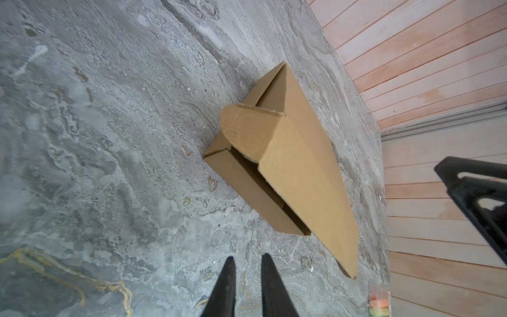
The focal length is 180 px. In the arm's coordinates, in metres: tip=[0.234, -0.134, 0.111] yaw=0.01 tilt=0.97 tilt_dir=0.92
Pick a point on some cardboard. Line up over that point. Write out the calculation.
Cardboard: pixel (270, 152)
Spot straight below the gripper: (179, 239)
Offset right in the picture ≈ 0.009 m
Offset up in the picture ≈ 0.057 m
Picture right, in the arm's axes = (cos(yaw), sin(yaw)) = (cos(0.01), sin(0.01)) = (1.000, 0.010)
Picture up, in the arm's axes = (-sin(yaw), cos(yaw)) = (-0.010, 1.000)
Move = offset right · picture right + offset up · picture up = 0.009 · (1.000, 0.010) + 0.057 · (-0.010, 1.000) = (0.008, 0.057) m
Target = tip + move = (0.234, -0.134) + (0.008, 0.057) = (0.242, -0.077) m
Distance to move = √(0.008² + 0.057²) = 0.058 m
Lined up before moving (within 0.02 m)? 0.058 ≥ 0.02, so no
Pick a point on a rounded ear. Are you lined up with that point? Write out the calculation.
Rounded ear: pixel (249, 123)
Spot straight below the gripper: (179, 239)
Offset right in the picture ≈ 0.003 m
Offset up in the picture ≈ 0.078 m
Picture right, in the arm's axes = (cos(yaw), sin(yaw)) = (cos(0.01), sin(0.01)) = (1.000, 0.010)
Picture up, in the arm's axes = (-sin(yaw), cos(yaw)) = (-0.010, 1.000)
Move = offset right · picture right + offset up · picture up = 0.003 · (1.000, 0.010) + 0.078 · (-0.010, 1.000) = (0.002, 0.078) m
Target = tip + move = (0.234, -0.134) + (0.002, 0.078) = (0.236, -0.056) m
Distance to move = √(0.002² + 0.078²) = 0.078 m
Lined up (within 0.02 m)? 0.078 ≥ 0.02, so no
